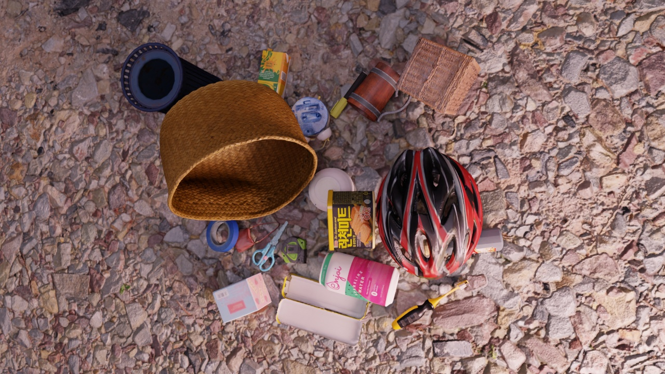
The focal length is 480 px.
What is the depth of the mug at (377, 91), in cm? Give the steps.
Edge pixels: (399, 74), (362, 114)
Physical span across the line of sight ≈ 12.2 cm
Span in pixels = sqrt((399 - 362)^2 + (114 - 74)^2) = 54 px
Distance from the camera = focal length * physical span / span in pixels = 480 * 12.2 / 54 = 108.4 cm
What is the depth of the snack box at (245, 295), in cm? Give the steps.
Edge pixels: (217, 307), (267, 288)
Physical span across the line of sight ≈ 12.5 cm
Span in pixels = sqrt((267 - 217)^2 + (307 - 288)^2) = 53 px
Distance from the camera = focal length * physical span / span in pixels = 480 * 12.5 / 53 = 113.2 cm
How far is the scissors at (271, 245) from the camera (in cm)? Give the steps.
Edge pixels: (288, 222), (251, 259)
Physical span across the line of sight ≈ 12.4 cm
Span in pixels = sqrt((288 - 251)^2 + (259 - 222)^2) = 52 px
Distance from the camera = focal length * physical span / span in pixels = 480 * 12.4 / 52 = 114.5 cm
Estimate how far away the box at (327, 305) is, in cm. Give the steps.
Edge pixels: (281, 289), (365, 315)
Physical span across the line of sight ≈ 20.5 cm
Span in pixels = sqrt((365 - 281)^2 + (315 - 289)^2) = 88 px
Distance from the camera = focal length * physical span / span in pixels = 480 * 20.5 / 88 = 111.8 cm
